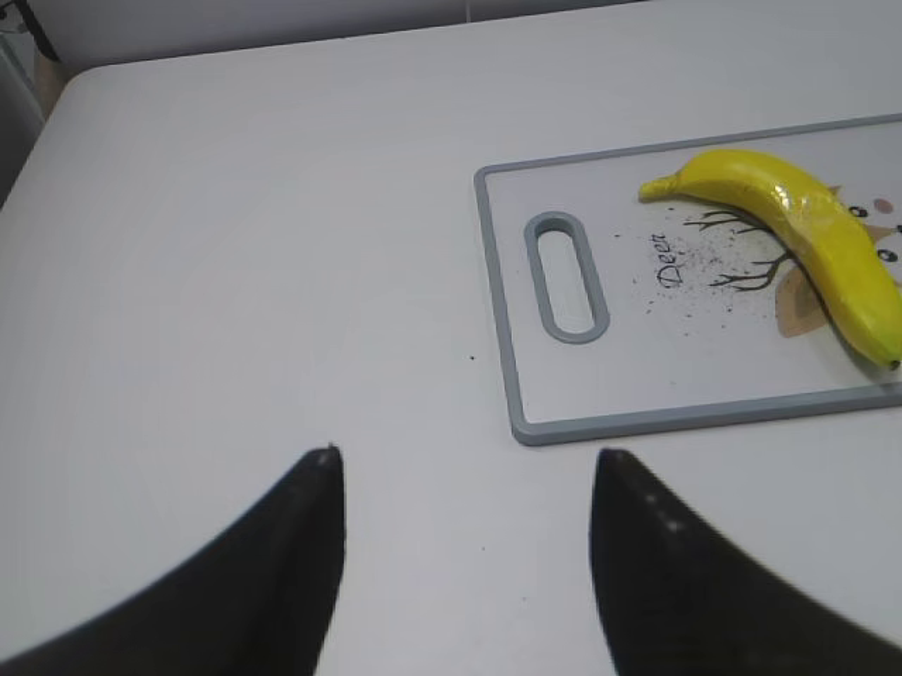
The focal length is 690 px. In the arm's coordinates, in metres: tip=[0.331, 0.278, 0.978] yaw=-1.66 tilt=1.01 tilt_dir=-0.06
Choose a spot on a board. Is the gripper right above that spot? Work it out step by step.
Board: at (677, 416)
Where the gripper would land: below the image
Error right in the image: about 0.106 m
Error up in the image: about 0.138 m
Image right, in the arm's axes = (cos(yaw), sin(yaw)) = (cos(-1.66), sin(-1.66)) = (-0.089, -0.996)
Image up, in the arm's axes = (-sin(yaw), cos(yaw)) = (0.996, -0.089)
Move = error right * image right + error up * image up = 0.106 * (-0.089, -0.996) + 0.138 * (0.996, -0.089) = (0.128, -0.118) m
New position = tip + move = (0.331, 0.278) + (0.128, -0.118) = (0.459, 0.160) m
Length of the move = sqrt(0.128^2 + (-0.118)^2) = 0.174 m
Lined up (within 0.02 m)? 0.174 >= 0.02, so no
